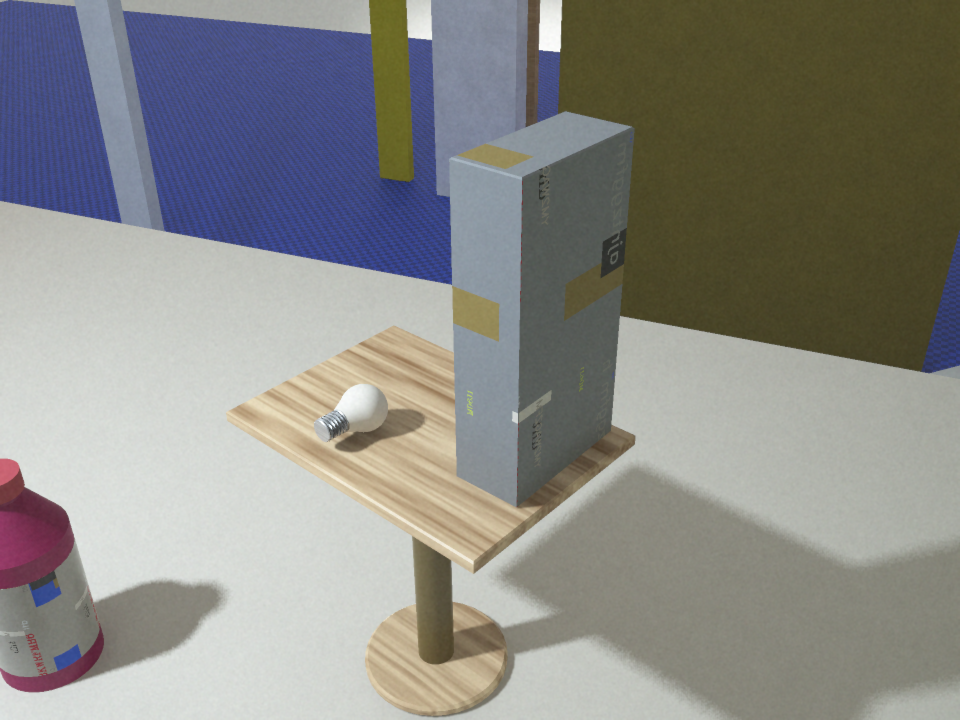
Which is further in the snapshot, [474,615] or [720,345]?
[720,345]

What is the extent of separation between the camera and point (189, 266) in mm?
1180

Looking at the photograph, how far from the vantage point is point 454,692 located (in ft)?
2.041

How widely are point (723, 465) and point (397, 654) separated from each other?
34.1 centimetres

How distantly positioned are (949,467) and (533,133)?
57.4cm

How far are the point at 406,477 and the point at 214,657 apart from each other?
0.811 feet

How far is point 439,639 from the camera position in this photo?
2.067 feet

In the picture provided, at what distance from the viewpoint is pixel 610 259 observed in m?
0.479

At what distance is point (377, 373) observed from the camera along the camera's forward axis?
0.600m

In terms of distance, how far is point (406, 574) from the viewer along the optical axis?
725 mm

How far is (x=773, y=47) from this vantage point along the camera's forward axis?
79.31 inches

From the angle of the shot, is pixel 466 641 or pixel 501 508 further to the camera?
pixel 466 641

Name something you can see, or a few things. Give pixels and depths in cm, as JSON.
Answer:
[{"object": "box", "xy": [536, 297], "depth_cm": 43.7}]

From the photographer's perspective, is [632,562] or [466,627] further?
[632,562]

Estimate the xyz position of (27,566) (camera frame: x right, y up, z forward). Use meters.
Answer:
(-0.273, -0.125, 0.585)

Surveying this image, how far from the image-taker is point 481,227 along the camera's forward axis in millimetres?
425

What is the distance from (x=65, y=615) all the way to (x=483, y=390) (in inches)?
13.36

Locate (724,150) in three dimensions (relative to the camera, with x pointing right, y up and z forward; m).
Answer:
(0.545, 0.467, 2.158)
